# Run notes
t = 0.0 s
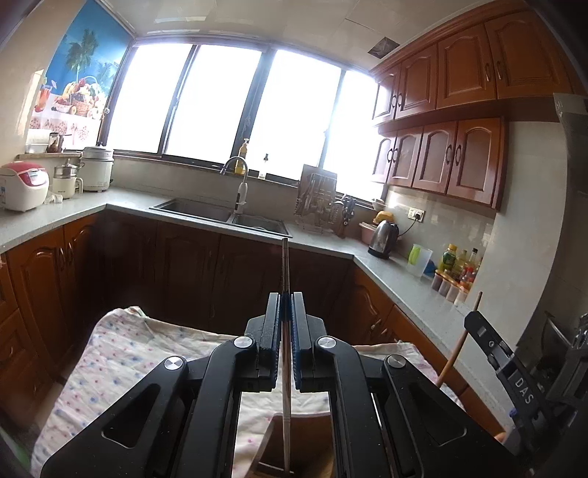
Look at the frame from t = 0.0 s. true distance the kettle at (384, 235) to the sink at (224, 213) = 1.02 metres
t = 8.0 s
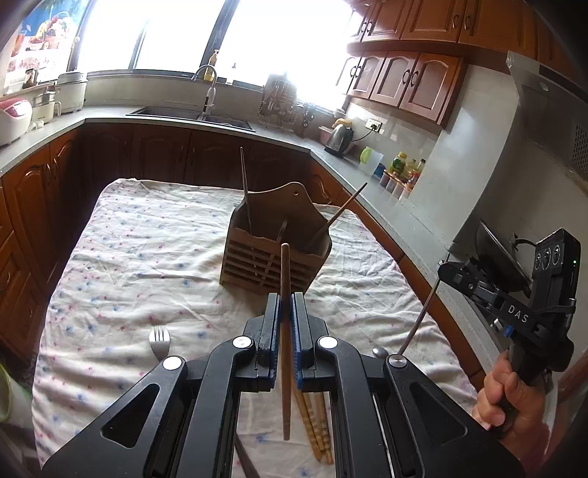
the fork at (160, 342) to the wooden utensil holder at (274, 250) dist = 0.21 metres
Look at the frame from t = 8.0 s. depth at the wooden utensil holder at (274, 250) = 0.32 metres
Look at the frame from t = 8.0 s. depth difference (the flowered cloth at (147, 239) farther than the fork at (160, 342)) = 0.14 metres
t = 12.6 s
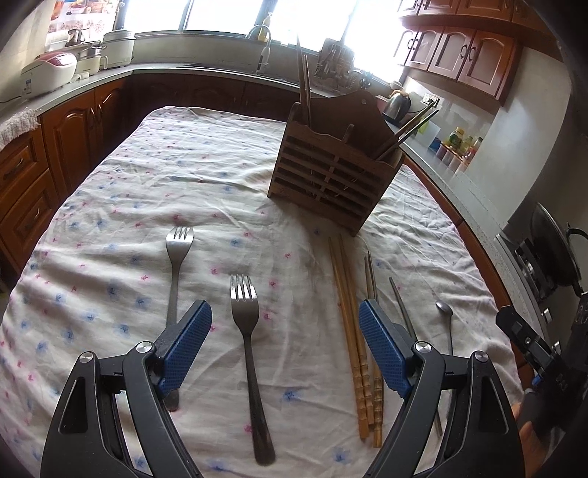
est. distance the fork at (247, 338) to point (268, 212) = 0.17 metres
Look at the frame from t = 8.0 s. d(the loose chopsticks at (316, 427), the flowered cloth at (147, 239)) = 0.43 metres
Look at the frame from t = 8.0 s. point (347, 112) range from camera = 1.89 metres
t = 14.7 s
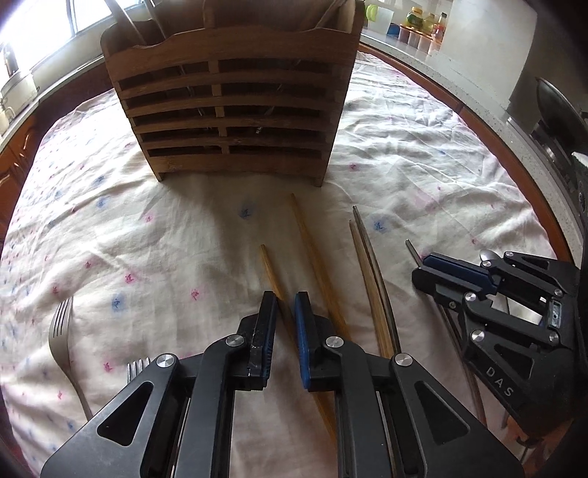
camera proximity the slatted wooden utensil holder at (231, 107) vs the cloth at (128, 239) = the slatted wooden utensil holder
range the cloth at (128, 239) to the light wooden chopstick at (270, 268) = 0.11 metres
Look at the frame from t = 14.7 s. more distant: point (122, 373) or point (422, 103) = point (422, 103)
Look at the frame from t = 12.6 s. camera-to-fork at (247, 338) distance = 0.17 metres
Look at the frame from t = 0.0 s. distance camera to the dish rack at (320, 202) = 1.50 metres
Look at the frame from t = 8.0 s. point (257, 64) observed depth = 1.46 metres
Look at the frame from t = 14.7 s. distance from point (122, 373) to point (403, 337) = 0.18 metres
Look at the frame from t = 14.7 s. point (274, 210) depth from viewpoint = 0.16 metres
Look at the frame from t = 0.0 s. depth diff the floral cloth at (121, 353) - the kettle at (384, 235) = -0.97 metres
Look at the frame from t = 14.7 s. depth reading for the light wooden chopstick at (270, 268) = 0.13 metres
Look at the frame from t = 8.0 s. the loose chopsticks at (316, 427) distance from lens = 0.22 metres
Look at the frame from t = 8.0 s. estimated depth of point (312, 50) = 1.46 metres
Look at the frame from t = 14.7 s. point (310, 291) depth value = 0.13 metres
